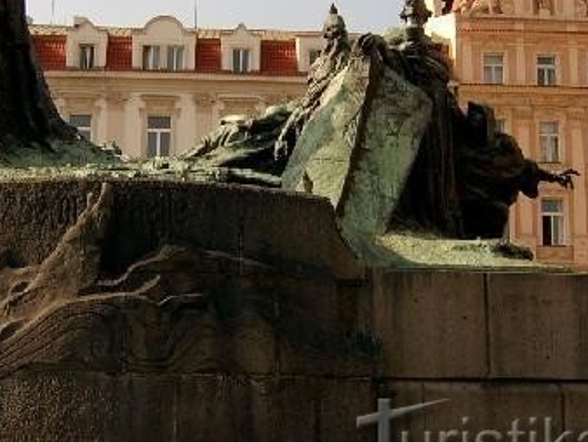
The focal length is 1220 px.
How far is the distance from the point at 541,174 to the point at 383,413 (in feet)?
15.3

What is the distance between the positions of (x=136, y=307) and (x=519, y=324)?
111 inches

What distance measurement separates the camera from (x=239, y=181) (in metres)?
10.0

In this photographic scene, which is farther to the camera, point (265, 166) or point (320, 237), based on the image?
point (265, 166)

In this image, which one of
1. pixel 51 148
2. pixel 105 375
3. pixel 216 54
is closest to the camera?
pixel 105 375

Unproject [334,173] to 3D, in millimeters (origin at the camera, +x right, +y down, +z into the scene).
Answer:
(341, -402, 10268)

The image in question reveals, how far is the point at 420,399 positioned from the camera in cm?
887

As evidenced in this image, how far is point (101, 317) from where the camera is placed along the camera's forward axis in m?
8.22

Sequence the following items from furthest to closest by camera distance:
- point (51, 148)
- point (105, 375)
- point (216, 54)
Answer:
point (216, 54)
point (51, 148)
point (105, 375)

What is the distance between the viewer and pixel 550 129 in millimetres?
41053

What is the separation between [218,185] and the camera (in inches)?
348

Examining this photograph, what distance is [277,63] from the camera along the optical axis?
40.1 metres

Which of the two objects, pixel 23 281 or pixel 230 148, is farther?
pixel 230 148

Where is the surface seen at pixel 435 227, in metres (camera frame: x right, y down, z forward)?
(1.25, 0.05, 10.93)

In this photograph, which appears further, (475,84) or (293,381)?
(475,84)

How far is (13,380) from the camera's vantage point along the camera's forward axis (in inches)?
321

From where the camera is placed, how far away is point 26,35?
1071 centimetres

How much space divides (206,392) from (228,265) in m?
0.92

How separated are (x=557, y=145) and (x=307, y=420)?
33841 mm

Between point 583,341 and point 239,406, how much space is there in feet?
8.70

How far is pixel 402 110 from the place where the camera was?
10839mm

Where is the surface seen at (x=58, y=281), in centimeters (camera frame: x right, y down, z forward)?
(-162, 41, 836)

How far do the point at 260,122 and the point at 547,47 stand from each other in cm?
3114
